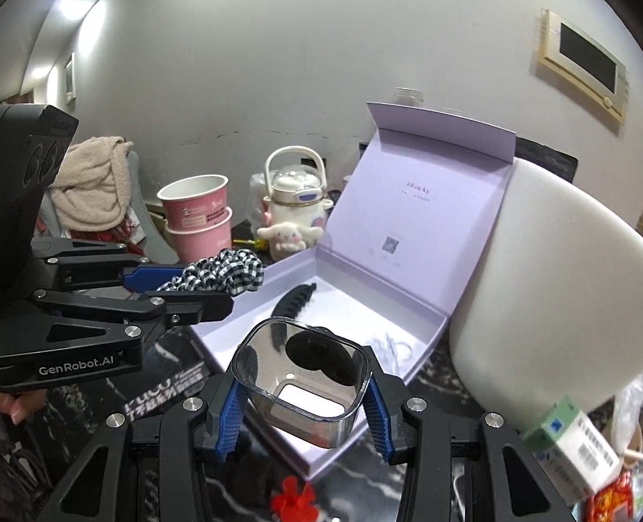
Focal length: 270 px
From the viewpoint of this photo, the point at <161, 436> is 5 cm away.
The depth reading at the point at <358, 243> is 37 cm.
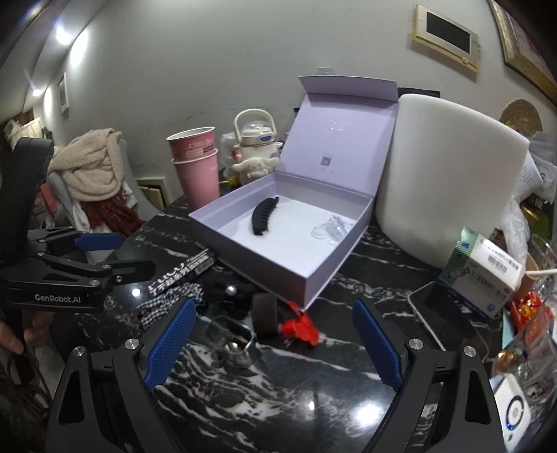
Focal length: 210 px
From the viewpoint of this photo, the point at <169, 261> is 32 cm away.
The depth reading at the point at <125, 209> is 81 cm.
